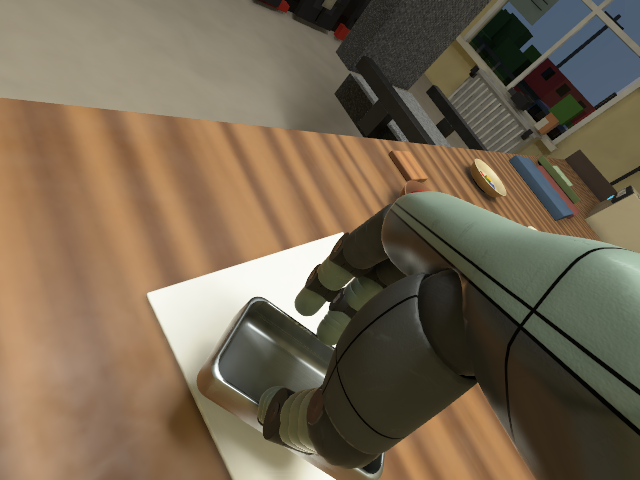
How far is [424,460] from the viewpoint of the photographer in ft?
1.114

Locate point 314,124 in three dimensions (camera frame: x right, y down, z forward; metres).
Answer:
(-0.036, -0.750, 2.218)

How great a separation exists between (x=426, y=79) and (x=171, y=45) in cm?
419.3

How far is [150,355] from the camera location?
246 mm

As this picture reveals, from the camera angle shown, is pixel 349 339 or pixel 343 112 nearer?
pixel 349 339

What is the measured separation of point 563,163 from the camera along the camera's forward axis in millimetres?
2600

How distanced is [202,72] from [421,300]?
202.8 centimetres

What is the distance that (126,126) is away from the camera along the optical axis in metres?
0.342

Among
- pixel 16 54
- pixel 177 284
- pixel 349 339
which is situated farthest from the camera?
pixel 16 54

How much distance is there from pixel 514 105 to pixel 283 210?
15.933 ft

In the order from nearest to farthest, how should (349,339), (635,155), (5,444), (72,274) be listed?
(349,339)
(5,444)
(72,274)
(635,155)

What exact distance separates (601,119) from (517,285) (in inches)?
202.05

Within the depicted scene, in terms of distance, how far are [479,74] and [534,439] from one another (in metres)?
5.004

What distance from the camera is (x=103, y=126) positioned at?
12.84 inches

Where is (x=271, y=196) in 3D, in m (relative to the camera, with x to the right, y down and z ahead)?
(-0.059, -0.053, 0.415)

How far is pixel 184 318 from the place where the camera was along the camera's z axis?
270 millimetres

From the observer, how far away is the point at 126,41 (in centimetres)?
157.2

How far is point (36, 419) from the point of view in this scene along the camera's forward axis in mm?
194

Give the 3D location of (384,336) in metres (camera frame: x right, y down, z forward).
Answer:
(0.017, 0.026, 0.092)

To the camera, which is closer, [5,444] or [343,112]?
[5,444]

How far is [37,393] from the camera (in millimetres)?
200

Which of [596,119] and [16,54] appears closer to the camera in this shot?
[16,54]

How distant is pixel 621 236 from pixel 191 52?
2374mm
